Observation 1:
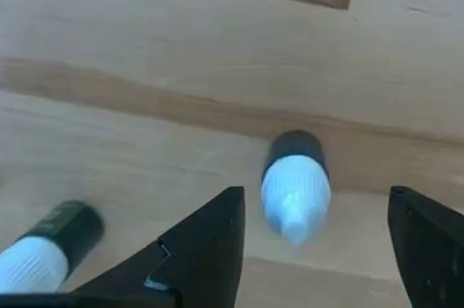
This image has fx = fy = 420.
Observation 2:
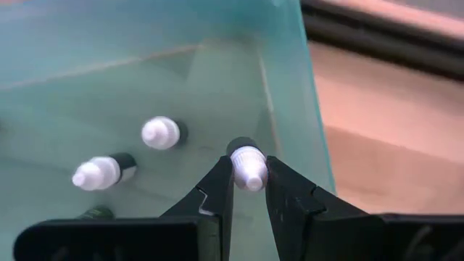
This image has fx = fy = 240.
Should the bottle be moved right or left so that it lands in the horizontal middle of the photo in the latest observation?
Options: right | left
right
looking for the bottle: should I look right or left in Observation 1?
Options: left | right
left
